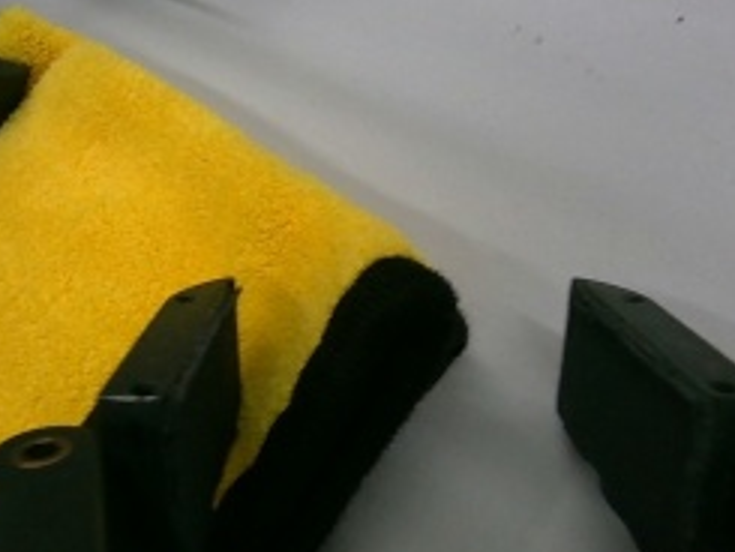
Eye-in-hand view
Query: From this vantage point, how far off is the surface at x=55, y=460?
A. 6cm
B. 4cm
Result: A
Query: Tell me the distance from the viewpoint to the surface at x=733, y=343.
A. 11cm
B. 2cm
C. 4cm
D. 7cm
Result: A
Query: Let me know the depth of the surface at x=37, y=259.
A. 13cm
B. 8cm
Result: A
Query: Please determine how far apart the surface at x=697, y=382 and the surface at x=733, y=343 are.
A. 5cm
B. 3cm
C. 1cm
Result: A
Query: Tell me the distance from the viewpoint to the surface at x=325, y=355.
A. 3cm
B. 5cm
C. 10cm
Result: C
